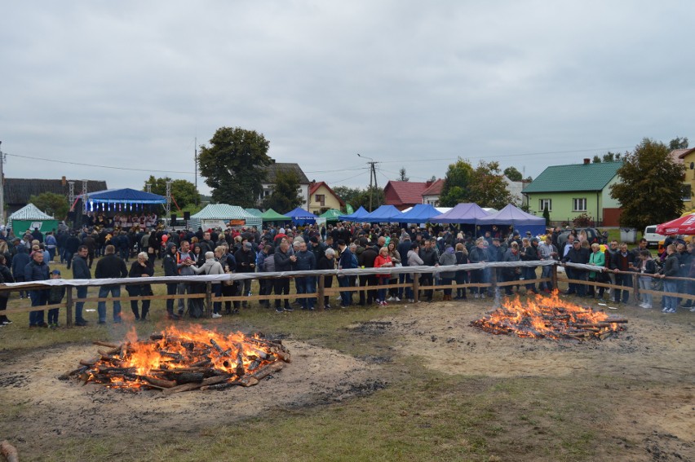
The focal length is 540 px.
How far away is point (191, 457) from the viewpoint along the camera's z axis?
5.60 m

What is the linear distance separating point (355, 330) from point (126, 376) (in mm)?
5113

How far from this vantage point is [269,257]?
14094mm

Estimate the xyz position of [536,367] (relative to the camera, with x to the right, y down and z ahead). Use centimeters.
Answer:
(319, 230, 904)

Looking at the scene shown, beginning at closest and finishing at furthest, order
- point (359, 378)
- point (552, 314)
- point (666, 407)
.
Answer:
point (666, 407) → point (359, 378) → point (552, 314)

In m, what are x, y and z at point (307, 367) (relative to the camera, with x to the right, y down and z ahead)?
(-0.67, 2.27, 8.93)

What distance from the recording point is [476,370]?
8.82 m

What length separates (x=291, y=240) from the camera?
69.1 ft

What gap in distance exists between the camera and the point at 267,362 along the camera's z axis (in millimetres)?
8867

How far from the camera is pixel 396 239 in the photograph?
21.6 m

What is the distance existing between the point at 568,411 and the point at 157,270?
18.0m

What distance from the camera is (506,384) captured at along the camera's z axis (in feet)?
26.2

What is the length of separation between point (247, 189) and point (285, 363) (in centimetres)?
4687

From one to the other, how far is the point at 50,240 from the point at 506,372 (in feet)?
72.2

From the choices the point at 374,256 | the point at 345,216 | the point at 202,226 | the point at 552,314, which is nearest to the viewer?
the point at 552,314

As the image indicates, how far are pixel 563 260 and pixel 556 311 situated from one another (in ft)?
17.3

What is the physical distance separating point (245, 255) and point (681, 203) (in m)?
30.5

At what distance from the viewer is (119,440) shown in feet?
20.0

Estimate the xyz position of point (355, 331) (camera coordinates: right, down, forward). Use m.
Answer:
(0.17, 2.19, 11.71)

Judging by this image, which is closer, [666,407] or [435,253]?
[666,407]

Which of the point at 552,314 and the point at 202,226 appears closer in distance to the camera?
the point at 552,314

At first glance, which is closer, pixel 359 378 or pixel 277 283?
pixel 359 378

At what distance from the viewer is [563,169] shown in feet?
185
